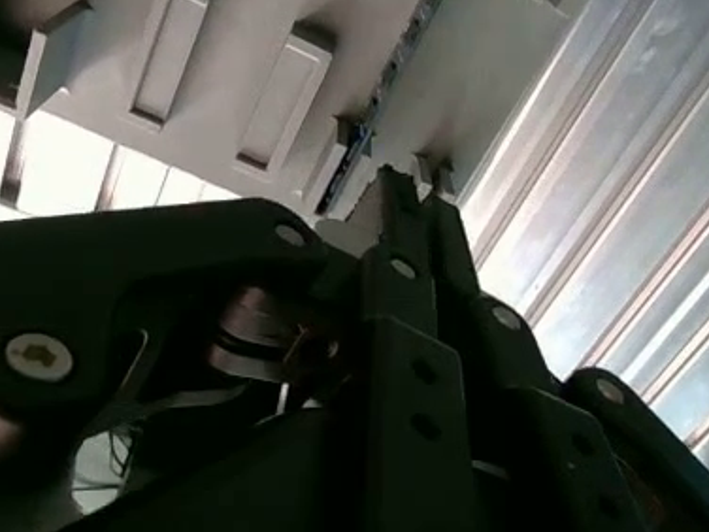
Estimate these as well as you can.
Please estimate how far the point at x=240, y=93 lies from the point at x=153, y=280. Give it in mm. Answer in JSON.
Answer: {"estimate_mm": 202}
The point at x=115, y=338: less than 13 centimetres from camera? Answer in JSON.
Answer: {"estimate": true}
